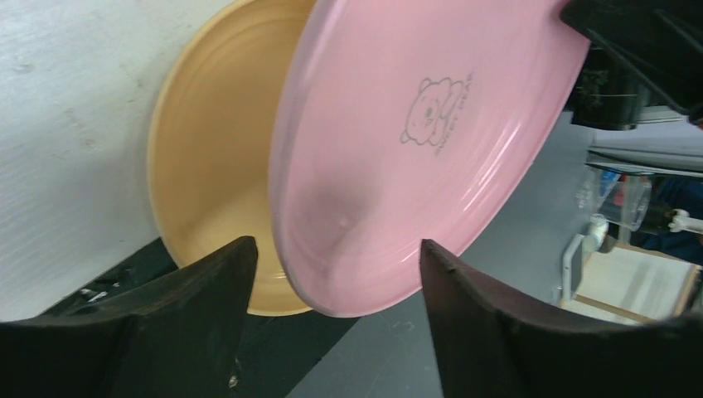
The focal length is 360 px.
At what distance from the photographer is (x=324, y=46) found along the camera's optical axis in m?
0.087

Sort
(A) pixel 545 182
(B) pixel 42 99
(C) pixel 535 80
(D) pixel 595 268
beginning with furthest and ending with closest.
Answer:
(D) pixel 595 268 → (A) pixel 545 182 → (C) pixel 535 80 → (B) pixel 42 99

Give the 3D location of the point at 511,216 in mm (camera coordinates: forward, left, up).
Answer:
(495, -224, -18)

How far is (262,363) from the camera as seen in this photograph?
26.1cm

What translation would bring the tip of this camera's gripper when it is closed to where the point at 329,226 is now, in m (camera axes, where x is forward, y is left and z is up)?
(0.001, 0.003, 0.007)

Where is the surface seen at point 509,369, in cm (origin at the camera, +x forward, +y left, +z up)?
(6.5, -2.9, -3.1)

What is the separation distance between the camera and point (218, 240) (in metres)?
0.205

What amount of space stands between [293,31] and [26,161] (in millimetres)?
145

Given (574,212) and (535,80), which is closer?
(535,80)

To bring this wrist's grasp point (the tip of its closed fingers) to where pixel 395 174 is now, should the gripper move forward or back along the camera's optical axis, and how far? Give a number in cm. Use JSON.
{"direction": "forward", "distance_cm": 2.2}

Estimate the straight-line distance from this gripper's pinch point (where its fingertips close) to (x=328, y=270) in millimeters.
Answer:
14

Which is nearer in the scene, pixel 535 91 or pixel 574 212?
pixel 535 91

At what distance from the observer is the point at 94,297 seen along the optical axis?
0.183 metres

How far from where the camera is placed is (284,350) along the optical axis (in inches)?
10.77

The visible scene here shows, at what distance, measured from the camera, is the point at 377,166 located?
0.515 feet

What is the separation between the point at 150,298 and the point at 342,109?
8.1cm

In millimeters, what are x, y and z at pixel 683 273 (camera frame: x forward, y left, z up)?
(2174, -2048, -427)

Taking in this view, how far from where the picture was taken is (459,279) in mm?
96

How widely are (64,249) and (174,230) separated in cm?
5.1

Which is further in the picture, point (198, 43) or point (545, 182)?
point (545, 182)

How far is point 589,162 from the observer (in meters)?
0.672

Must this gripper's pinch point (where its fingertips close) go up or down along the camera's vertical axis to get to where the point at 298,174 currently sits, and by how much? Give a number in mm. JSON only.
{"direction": "up", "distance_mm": 27}

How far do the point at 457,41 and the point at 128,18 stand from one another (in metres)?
0.151

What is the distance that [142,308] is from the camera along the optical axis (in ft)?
0.242

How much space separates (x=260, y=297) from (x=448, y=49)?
17.4 cm

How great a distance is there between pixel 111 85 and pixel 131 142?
0.027 m

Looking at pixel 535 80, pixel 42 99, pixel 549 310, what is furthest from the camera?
pixel 535 80
